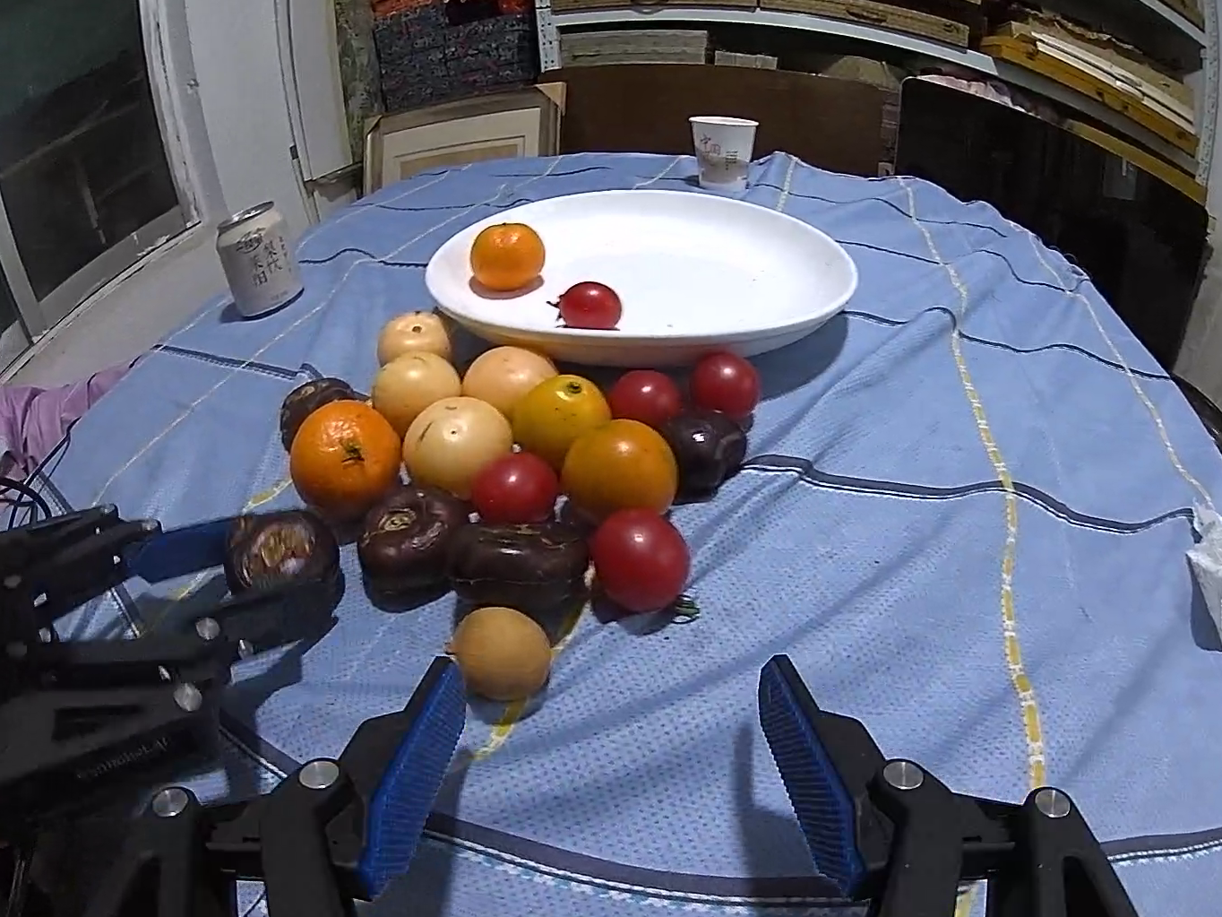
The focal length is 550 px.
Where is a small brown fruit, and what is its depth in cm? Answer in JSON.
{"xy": [502, 654], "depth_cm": 13.9}
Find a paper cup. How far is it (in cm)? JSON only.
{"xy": [724, 150], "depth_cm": 48.0}
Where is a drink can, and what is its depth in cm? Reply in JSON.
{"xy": [258, 264], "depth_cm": 34.1}
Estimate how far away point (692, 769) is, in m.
0.130
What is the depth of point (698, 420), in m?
0.197
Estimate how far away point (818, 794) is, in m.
0.078
